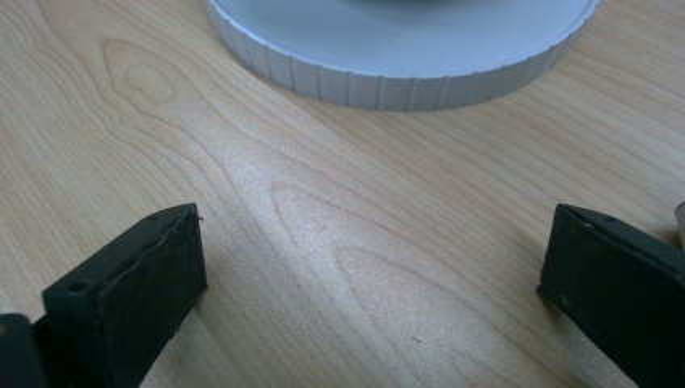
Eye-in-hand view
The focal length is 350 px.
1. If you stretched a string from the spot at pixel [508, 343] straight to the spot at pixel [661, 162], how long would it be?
8.1 centimeters
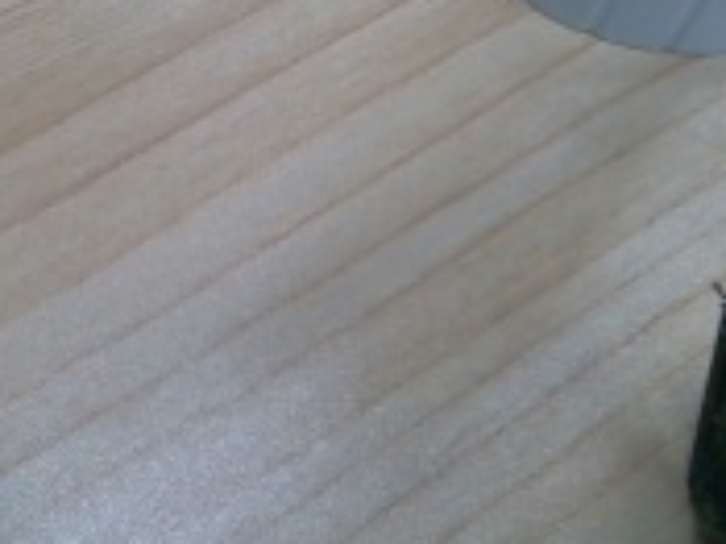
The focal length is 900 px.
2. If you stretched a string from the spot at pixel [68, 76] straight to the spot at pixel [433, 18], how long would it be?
5.1 centimeters
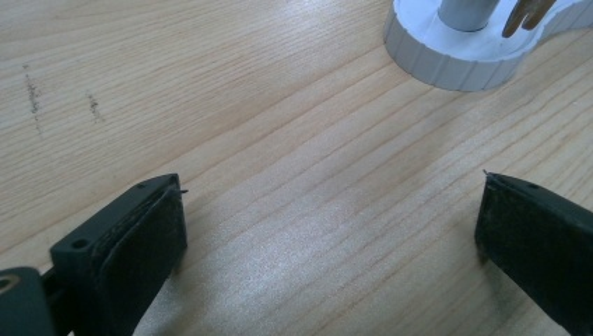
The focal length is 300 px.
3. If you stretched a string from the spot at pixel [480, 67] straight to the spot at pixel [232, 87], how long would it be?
9.5 centimeters
